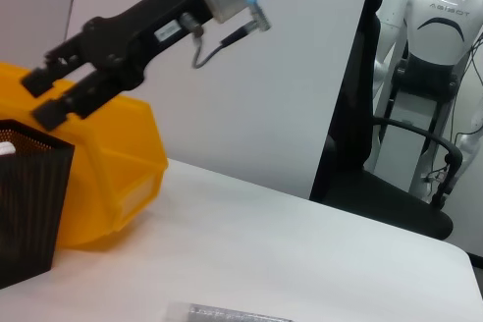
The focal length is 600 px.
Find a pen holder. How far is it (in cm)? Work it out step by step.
Location: (35, 172)
Edges: (36, 131), (36, 274)
Size in the image = 274 - 131 = 143 px
True size ≈ 11.5 cm
Distance = focal length * true size / size in the image = 600 * 11.5 / 143 = 48.3 cm
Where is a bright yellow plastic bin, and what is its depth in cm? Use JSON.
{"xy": [119, 162], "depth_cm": 63.5}
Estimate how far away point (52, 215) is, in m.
0.47
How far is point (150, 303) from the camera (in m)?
0.49
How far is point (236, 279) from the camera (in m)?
0.56
